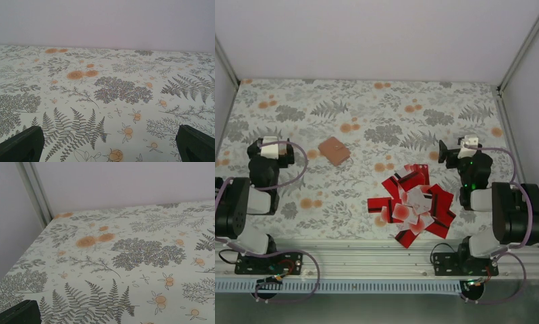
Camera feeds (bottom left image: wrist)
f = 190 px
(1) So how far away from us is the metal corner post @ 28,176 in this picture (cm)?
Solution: ~46.3cm.
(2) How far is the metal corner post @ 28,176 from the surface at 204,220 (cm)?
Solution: ~40.8cm.
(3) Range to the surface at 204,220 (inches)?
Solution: ~14.6in.
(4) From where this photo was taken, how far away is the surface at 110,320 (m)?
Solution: ~0.227m.
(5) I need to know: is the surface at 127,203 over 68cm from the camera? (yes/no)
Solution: No.
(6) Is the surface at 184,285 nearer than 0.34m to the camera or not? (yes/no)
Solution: Yes.
